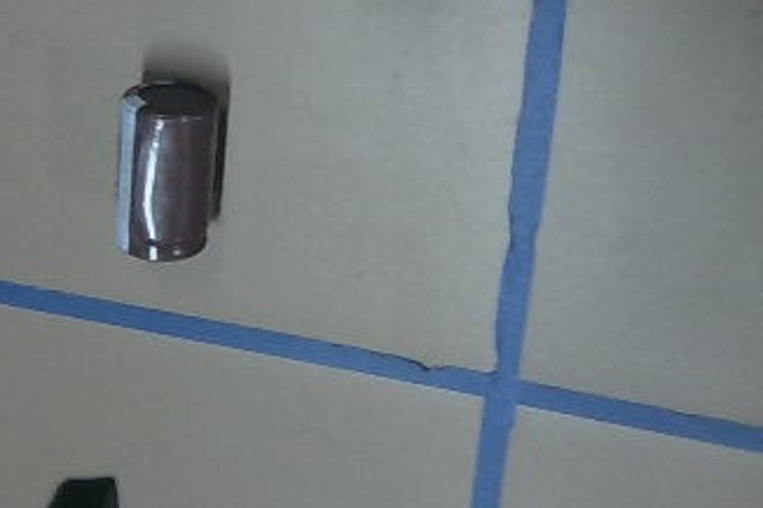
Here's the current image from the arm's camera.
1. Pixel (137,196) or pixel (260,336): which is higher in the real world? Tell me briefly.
It's pixel (137,196).
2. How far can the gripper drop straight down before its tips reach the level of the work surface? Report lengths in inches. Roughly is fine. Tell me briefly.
The drop is 7 inches.
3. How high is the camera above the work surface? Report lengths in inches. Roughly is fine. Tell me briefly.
The camera is at 12 inches.
